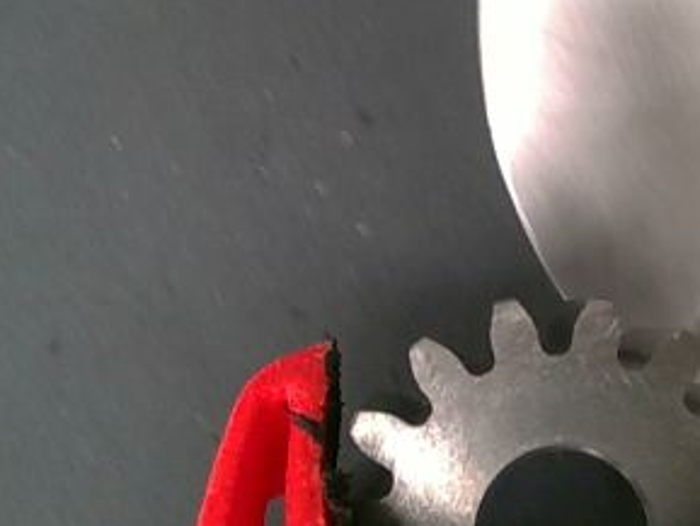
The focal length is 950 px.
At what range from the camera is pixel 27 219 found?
145 millimetres

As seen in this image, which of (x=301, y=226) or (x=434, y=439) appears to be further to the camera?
(x=301, y=226)

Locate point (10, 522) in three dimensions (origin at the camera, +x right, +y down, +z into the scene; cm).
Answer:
(-5.2, 4.0, 15.7)

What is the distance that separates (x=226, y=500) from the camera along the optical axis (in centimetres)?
7.6

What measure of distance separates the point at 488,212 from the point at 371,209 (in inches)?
0.66

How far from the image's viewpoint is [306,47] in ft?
0.438

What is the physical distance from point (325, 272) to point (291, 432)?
0.198 feet

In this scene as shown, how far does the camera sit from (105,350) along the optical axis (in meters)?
0.149

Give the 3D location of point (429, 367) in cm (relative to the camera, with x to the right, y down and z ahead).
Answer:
(0.7, 0.9, 8.3)

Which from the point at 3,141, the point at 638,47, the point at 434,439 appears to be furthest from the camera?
the point at 3,141

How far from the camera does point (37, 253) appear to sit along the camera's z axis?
0.146 m

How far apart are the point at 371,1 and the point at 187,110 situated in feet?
0.101

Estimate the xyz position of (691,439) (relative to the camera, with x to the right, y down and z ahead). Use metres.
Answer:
(0.029, 0.015, 0.079)

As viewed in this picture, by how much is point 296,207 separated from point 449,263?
0.024 m

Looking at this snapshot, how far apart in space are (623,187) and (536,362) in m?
0.054

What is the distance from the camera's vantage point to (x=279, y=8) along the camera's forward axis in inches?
5.22

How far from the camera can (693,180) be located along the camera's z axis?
0.410 ft

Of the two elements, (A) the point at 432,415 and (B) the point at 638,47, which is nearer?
(A) the point at 432,415

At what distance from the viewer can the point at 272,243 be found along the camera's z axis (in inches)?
5.56

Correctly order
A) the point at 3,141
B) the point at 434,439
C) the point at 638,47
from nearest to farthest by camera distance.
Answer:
1. the point at 434,439
2. the point at 638,47
3. the point at 3,141

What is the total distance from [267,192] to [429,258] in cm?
2.5

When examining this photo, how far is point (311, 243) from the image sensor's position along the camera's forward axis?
0.461ft
